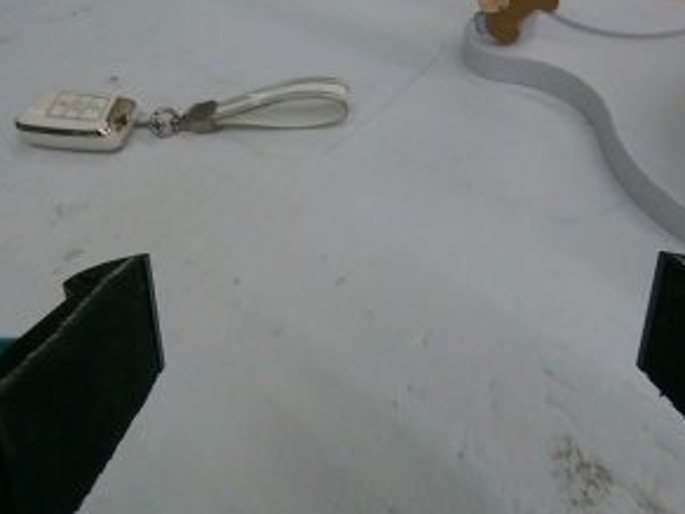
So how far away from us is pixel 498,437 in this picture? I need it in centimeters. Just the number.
16.7
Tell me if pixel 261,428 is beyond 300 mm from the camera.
no
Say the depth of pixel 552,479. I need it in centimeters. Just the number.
15.7
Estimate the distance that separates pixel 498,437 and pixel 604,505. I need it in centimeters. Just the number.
3.5
